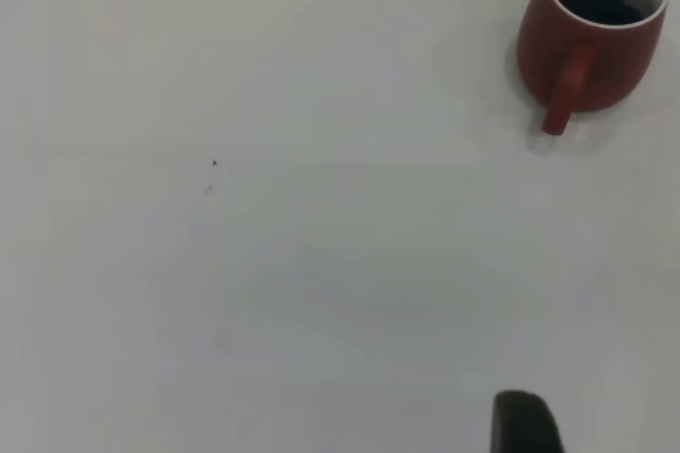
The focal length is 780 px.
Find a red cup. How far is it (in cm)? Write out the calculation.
Location: (581, 64)
Endpoints: (523, 18), (648, 63)
Span in pixels = √((648 - 523)² + (63 - 18)²) = 133 px
Real span ≈ 9.2 cm
Depth = focal length × real span / span in pixels = 780 × 9.2 / 133 = 54.0 cm
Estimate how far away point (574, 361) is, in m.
0.49
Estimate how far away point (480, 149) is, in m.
0.56
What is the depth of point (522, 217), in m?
0.54
